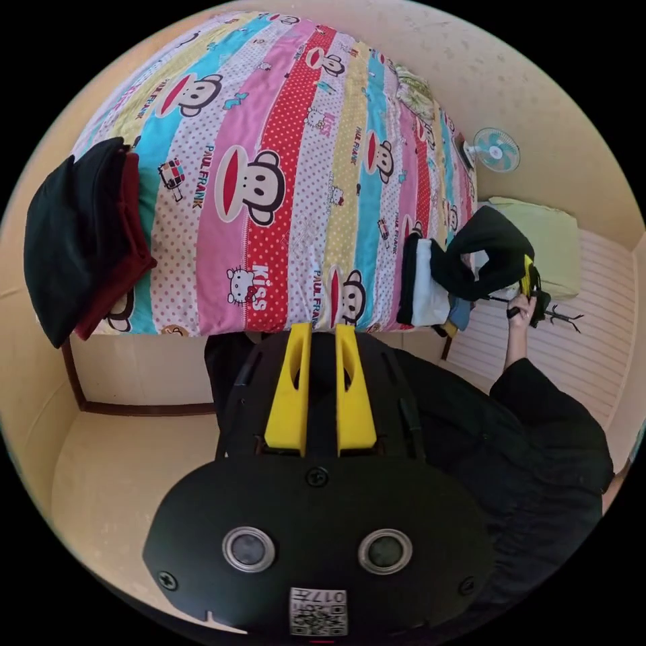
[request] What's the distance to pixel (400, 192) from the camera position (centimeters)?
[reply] about 55.8 cm
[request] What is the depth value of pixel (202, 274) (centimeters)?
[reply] about 33.0 cm
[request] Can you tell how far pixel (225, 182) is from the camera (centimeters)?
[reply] about 29.9 cm
